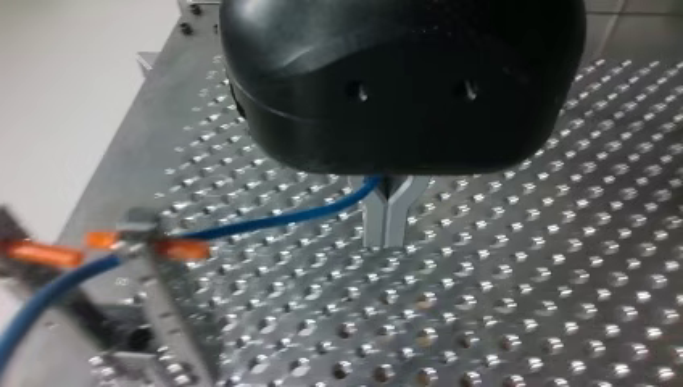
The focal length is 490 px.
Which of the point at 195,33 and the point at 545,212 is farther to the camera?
the point at 195,33

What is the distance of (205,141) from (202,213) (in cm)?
6.3

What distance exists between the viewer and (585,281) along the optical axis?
25.9cm

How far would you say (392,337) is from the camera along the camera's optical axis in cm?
24.2

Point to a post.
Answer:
[152, 273]

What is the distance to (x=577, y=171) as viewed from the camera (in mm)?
305

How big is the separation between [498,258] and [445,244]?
3.0cm

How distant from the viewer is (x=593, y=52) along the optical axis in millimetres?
383

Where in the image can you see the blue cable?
[282, 218]

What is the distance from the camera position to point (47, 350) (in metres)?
0.243

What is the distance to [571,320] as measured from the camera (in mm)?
247

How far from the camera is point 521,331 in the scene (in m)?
0.244

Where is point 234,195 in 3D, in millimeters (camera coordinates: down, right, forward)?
(-8, -68, 295)

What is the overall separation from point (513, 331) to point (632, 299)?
66 millimetres

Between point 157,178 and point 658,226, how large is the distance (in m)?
0.298

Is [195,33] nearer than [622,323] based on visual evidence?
No

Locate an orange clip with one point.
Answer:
(186, 247)

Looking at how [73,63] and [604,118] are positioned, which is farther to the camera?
[73,63]

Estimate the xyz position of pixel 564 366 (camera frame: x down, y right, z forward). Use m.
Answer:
(0.075, 0.103, 0.232)

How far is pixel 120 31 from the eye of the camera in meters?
0.432
